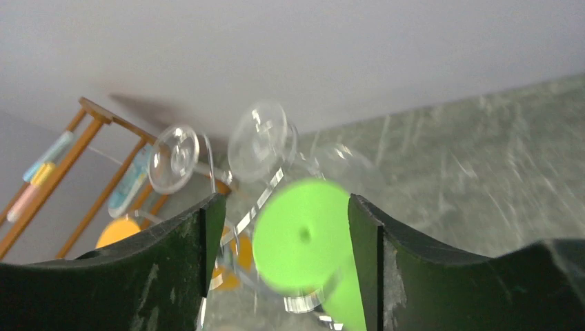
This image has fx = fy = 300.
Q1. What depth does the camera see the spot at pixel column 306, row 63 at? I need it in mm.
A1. 488 millimetres

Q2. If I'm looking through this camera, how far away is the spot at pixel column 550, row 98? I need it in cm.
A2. 46.3 centimetres

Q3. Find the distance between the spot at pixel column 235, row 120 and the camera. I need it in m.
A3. 0.658 metres

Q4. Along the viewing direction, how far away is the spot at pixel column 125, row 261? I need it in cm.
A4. 7.0 centimetres

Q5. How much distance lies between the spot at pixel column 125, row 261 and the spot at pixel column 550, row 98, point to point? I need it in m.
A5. 0.601 metres

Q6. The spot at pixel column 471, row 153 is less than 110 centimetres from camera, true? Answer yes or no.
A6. yes

